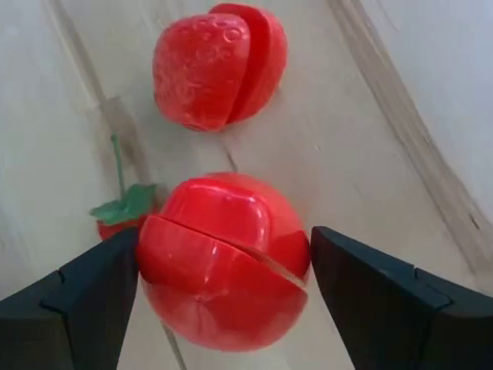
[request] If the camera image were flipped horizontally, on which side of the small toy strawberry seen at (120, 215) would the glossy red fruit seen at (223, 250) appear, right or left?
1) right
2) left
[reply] 2
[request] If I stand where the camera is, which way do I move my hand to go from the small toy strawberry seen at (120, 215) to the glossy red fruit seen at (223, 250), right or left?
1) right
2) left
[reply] 1
